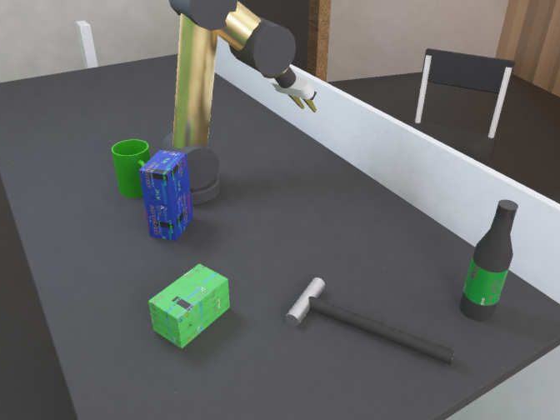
In the real scene, the bottle at <489, 266> and the mug at <130, 166> are separated by eighty-one centimetres, point to point.
The camera sees the bottle at <489, 266> at a depth of eighty-five centimetres.
The camera sees pixel <466, 251> at a depth of one hundred nine centimetres.
